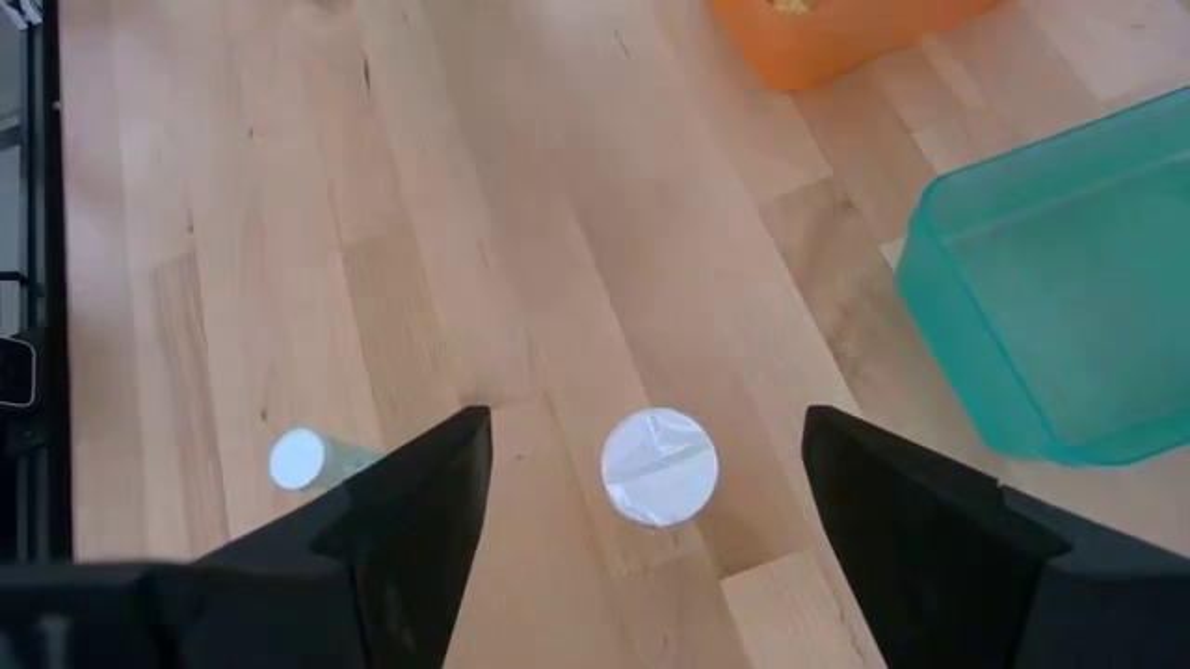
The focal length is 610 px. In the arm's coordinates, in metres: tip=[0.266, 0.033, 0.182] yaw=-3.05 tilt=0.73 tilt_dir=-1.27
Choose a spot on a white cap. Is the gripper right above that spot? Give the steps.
White cap: at (659, 448)
Going straight down, the gripper lands at: (686, 498)
Error right in the image ≈ -0.009 m
Error up in the image ≈ 0.019 m
Image right, in the arm's axes = (cos(yaw), sin(yaw)) = (cos(-3.05), sin(-3.05)) = (-0.996, -0.091)
Image up, in the arm's axes = (-sin(yaw), cos(yaw)) = (0.091, -0.996)
Move = error right × image right + error up × image up = -0.009 × (-0.996, -0.091) + 0.019 × (0.091, -0.996) = (0.011, -0.018) m
Target = tip + move = (0.266, 0.033) + (0.011, -0.018) = (0.277, 0.015) m
Length of the move = √(0.011² + (-0.018)²) = 0.021 m
Lined up (within 0.02 m)? 0.021 ≥ 0.02, so no
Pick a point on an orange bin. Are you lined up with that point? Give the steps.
Orange bin: at (804, 47)
Going straight down, the gripper lands at: (686, 498)
Error right in the image ≈ 0.074 m
Error up in the image ≈ 0.234 m
Image right, in the arm's axes = (cos(yaw), sin(yaw)) = (cos(-3.05), sin(-3.05)) = (-0.996, -0.091)
Image up, in the arm's axes = (-sin(yaw), cos(yaw)) = (0.091, -0.996)
Move = error right × image right + error up × image up = 0.074 × (-0.996, -0.091) + 0.234 × (0.091, -0.996) = (-0.052, -0.240) m
Target = tip + move = (0.266, 0.033) + (-0.052, -0.240) = (0.214, -0.207) m
Length of the move = √((-0.052)² + (-0.240)²) = 0.246 m
Lined up (within 0.02 m)? 0.246 ≥ 0.02, so no
